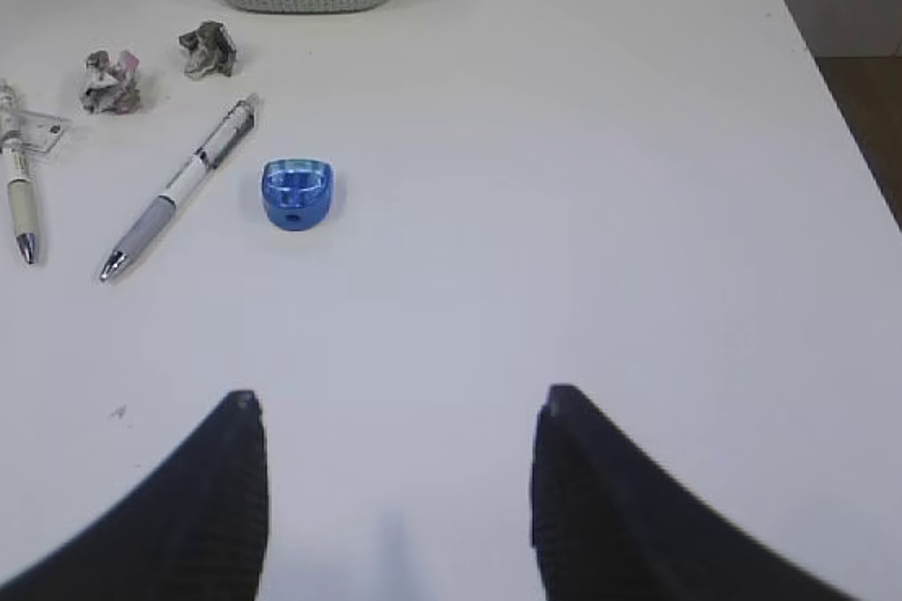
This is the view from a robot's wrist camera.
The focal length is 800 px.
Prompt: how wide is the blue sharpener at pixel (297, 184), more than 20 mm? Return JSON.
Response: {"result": true}

